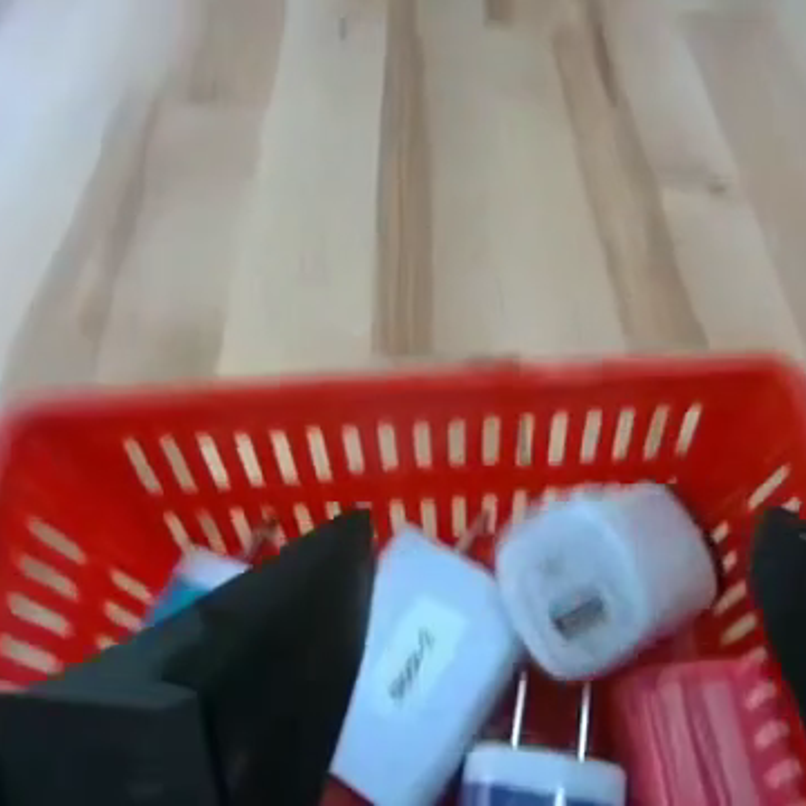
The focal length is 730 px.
To look directly at the white charger at <605, 580>, should a person facing the camera head-on turn left or right? Answer: Left
If the white charger at <605, 580> were pushed sideways toward the image's nearest edge, would it go right or left? Answer: Right
